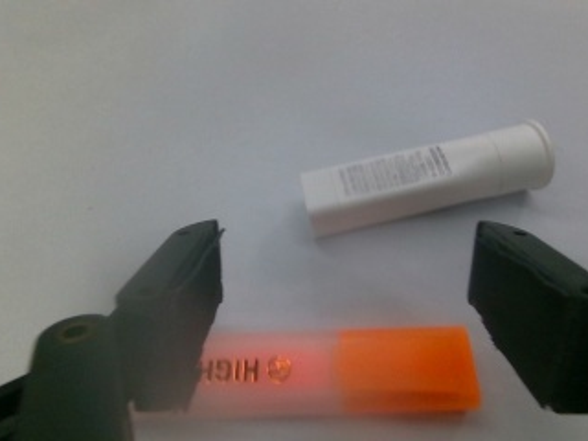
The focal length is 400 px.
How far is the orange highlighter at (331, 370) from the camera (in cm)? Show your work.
Physical size: about 2.4 cm
Edges: (331, 331), (333, 414)
Apparent size = sqrt((333 - 331)^2 + (414 - 331)^2) = 83 px
Depth = focal length * physical size / apparent size = 400 * 2.4 / 83 = 11.6 cm
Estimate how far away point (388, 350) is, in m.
0.121
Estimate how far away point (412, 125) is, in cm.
18.0
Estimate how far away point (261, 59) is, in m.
0.210
